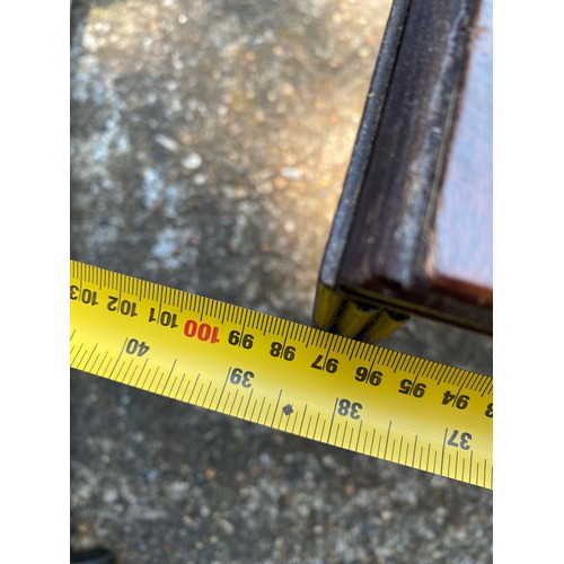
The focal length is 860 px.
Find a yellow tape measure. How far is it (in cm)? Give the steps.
Pixel: (283, 376)
Opposite edges: (70, 308), (490, 437)
Span in pixels = sqrt((490 - 70)^2 + (437 - 308)^2) = 439 px
Actual span ≈ 10.0 cm
Depth = focal length * actual span / span in pixels = 860 * 10.0 / 439 = 19.6 cm
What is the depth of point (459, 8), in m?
0.148
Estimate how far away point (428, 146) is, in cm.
14.5
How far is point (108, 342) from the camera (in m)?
0.197
